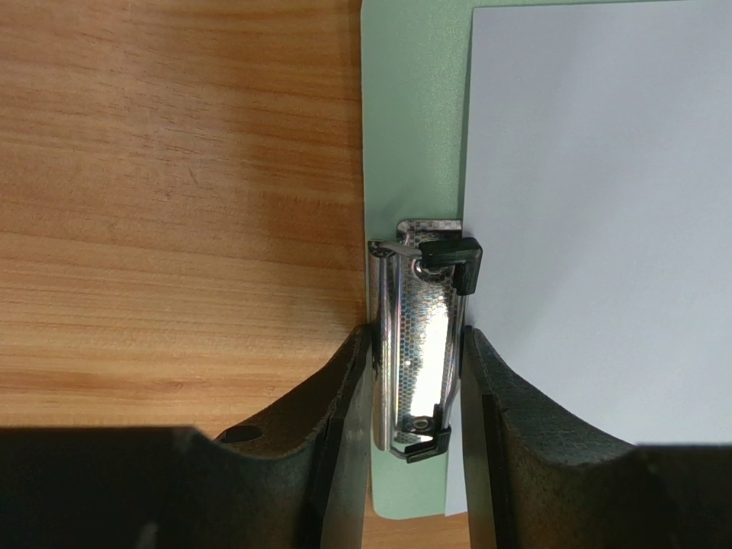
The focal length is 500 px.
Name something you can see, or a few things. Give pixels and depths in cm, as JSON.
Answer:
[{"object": "folder", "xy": [414, 113], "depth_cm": 11.1}, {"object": "metal clip", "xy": [419, 332], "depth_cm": 14.2}]

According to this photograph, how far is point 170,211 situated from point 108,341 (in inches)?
1.81

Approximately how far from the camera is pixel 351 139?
4.44 inches

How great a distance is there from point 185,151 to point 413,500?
0.600ft

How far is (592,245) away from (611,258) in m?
0.011

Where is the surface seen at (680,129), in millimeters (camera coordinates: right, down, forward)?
(83, -39, 122)

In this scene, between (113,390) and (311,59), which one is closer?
(311,59)

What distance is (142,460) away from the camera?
34 mm

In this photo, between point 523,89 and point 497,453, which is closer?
point 497,453

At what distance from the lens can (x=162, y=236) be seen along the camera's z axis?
0.122 meters

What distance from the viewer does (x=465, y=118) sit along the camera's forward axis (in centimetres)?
11.3

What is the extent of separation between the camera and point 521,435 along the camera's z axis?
7.1 cm

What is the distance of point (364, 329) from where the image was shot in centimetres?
14.2

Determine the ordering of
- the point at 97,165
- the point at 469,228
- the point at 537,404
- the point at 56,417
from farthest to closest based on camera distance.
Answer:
the point at 56,417 > the point at 469,228 > the point at 97,165 > the point at 537,404

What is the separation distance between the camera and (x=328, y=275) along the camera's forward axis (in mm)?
137

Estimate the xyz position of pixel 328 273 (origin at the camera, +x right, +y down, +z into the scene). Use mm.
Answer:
(-10, 0, 136)

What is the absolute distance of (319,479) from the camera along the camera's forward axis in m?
0.062
